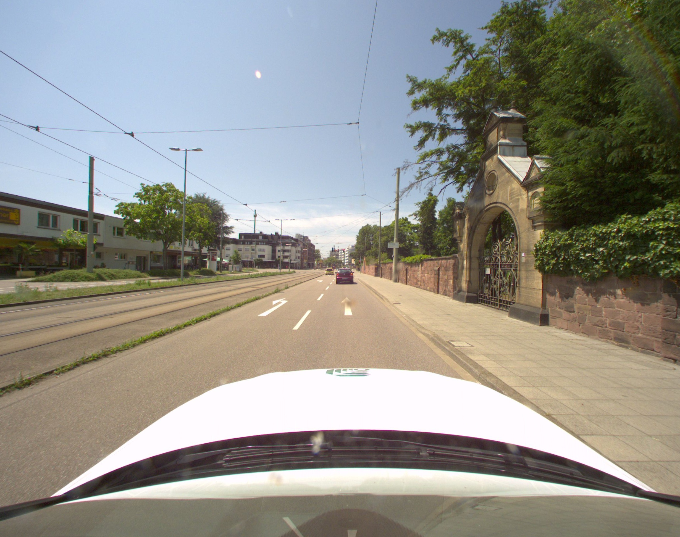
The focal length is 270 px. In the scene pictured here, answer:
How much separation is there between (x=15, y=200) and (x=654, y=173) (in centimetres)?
3853

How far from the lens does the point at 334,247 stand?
65701 mm

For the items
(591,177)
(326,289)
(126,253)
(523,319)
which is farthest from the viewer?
(126,253)

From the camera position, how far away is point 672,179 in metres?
4.12

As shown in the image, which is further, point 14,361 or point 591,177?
point 591,177

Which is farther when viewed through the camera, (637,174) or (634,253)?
(637,174)

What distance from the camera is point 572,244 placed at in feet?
18.2

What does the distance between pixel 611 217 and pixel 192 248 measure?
56.3 metres

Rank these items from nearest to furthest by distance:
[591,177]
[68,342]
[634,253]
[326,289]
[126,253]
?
[634,253]
[591,177]
[68,342]
[326,289]
[126,253]

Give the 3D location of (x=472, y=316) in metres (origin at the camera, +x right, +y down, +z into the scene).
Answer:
(3.87, 1.38, 7.79)

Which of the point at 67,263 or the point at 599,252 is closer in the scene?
the point at 599,252

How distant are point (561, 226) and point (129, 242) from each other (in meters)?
44.4

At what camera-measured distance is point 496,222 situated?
11.4 meters

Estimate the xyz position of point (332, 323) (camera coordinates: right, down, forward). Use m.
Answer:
(-0.20, 1.49, 7.36)

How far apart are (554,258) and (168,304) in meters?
12.7

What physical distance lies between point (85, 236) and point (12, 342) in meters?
29.2

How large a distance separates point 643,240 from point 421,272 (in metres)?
13.2

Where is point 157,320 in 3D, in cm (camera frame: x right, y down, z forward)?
(-523, 147, 779)

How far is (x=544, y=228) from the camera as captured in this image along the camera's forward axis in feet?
21.5

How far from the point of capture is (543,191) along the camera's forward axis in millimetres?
6229

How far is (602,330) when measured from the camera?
201 inches

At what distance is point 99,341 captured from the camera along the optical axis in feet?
18.3

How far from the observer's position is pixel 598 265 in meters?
5.02
